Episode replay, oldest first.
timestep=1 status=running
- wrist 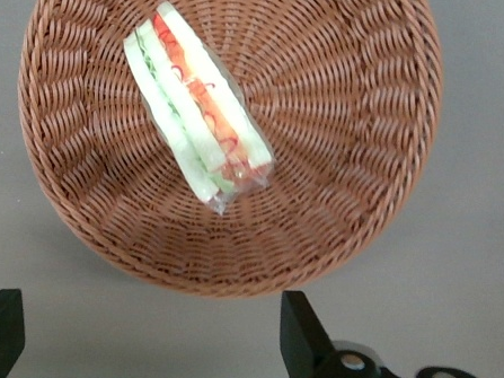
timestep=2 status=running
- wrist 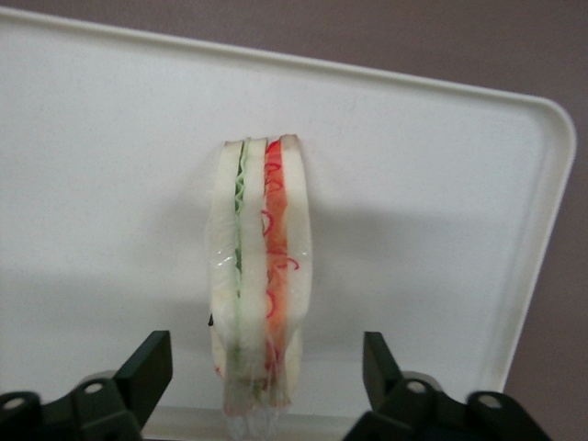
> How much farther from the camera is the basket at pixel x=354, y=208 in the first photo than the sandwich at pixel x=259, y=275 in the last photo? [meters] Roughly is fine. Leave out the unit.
0.17
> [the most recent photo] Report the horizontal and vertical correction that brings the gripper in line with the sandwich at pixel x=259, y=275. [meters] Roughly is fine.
0.00 left, 0.03 up
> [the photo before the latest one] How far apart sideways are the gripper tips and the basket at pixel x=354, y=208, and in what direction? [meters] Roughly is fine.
0.14 right
